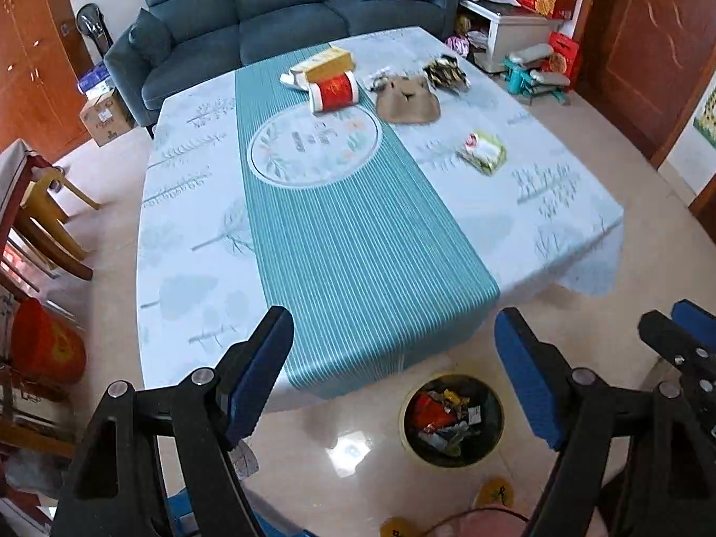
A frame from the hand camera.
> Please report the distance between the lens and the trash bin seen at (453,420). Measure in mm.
Roughly 716 millimeters
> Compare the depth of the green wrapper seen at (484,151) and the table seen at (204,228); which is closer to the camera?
The table
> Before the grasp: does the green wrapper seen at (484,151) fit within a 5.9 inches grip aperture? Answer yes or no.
Yes
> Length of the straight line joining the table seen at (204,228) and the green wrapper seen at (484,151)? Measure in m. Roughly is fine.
Roughly 0.39 meters
